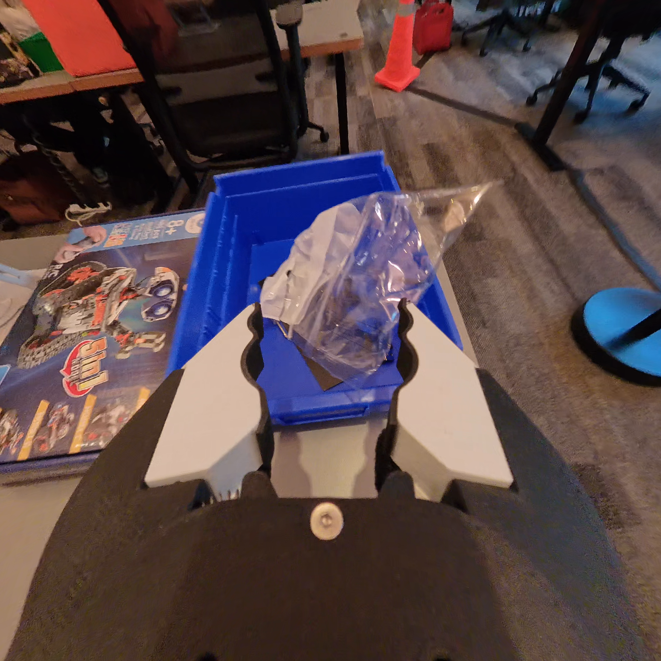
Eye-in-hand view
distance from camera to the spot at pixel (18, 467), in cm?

22.0 cm

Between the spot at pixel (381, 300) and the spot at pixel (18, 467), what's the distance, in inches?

12.3 in

